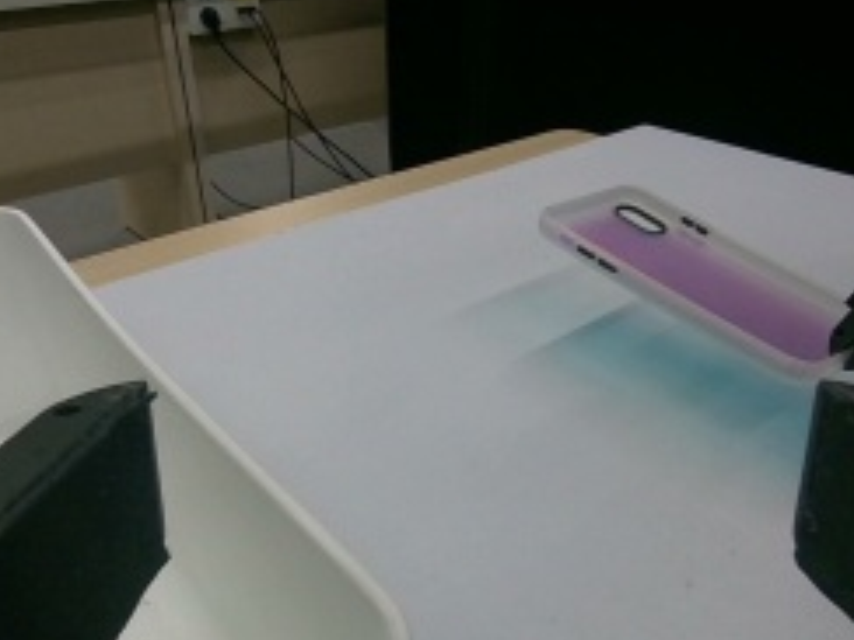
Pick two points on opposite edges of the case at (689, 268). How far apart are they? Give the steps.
Physical size ≈ 13.4 cm
Opposite edges: (569, 201), (829, 347)
Size in pixels = √((829 − 569)² + (347 − 201)²) = 298 px
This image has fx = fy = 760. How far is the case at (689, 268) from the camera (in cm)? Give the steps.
Distance from the camera = focal length × physical size / size in pixels = 760 × 13.4 / 298 = 34.2 cm
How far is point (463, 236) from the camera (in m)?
0.51
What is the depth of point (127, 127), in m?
1.58
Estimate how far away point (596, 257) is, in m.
0.34
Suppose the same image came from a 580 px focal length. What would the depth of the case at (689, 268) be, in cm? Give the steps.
Distance from the camera = focal length × physical size / size in pixels = 580 × 13.4 / 298 = 26.1 cm
